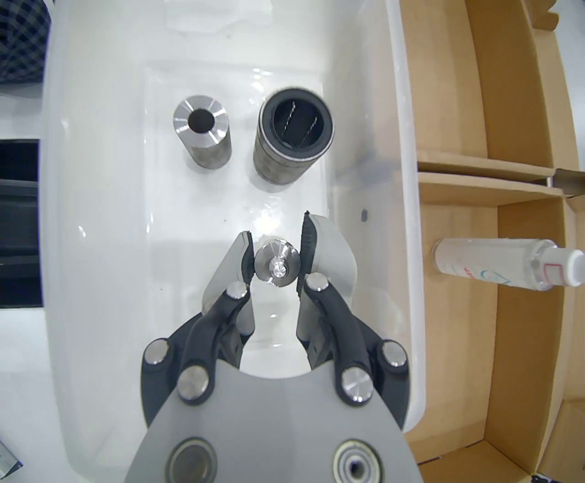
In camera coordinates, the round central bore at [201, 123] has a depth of 15.5 centimeters.
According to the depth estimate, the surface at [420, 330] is 12.4 centimeters from the camera.
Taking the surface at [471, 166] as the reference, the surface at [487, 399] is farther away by 8.3 centimeters.
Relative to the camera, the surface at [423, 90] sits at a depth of 23.6 centimeters.
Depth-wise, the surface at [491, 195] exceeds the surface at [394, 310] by 6.0 centimeters.
